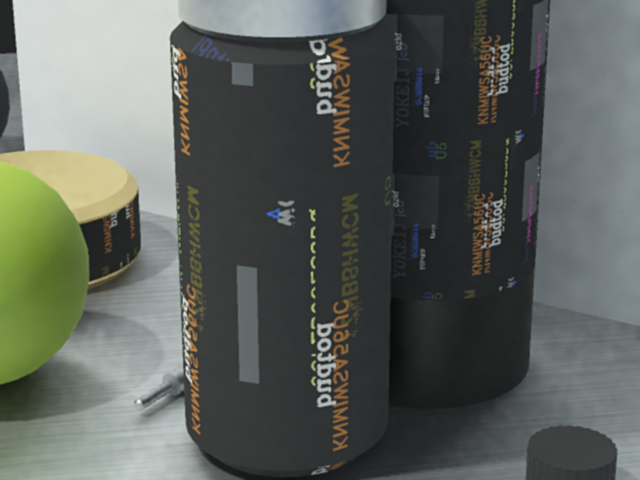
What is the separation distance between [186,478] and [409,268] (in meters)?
0.10

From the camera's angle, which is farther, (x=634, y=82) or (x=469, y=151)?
(x=634, y=82)

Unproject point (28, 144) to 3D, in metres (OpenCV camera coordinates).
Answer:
(-0.135, -0.044, 0.699)

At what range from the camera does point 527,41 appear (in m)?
0.47

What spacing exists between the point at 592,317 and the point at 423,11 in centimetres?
16.9

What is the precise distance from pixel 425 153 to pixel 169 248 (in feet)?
0.63

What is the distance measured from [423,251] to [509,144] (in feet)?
0.14

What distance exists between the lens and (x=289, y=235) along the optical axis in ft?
1.40

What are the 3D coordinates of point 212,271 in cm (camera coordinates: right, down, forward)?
(-3.1, 0.9, 44.0)

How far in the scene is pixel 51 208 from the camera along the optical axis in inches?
19.75

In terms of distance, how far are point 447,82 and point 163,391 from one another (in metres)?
0.14

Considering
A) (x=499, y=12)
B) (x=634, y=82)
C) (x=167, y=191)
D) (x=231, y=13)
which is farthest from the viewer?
(x=167, y=191)

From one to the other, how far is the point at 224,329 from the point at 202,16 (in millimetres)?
93

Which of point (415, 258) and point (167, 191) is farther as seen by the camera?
point (167, 191)

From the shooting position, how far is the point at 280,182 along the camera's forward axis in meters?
0.42

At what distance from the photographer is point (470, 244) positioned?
484 millimetres

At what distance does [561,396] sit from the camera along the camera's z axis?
513mm

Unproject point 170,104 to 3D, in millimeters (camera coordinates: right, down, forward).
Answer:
(-64, -58, 647)

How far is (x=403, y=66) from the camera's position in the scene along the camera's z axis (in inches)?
18.18

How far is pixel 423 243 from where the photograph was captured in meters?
0.48

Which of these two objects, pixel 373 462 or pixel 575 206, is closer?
pixel 373 462

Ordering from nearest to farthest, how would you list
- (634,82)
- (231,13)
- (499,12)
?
(231,13) → (499,12) → (634,82)

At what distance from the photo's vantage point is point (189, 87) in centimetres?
42.4
